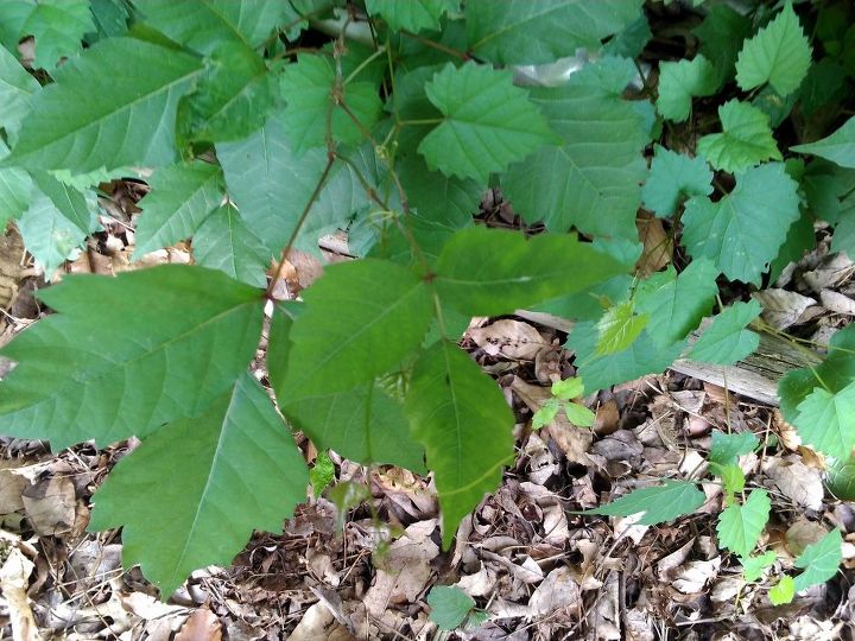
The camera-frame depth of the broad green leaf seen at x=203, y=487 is 43.7 centimetres.
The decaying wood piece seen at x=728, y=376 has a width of 5.5 centimetres.
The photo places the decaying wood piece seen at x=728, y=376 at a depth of 71.7 centimetres.
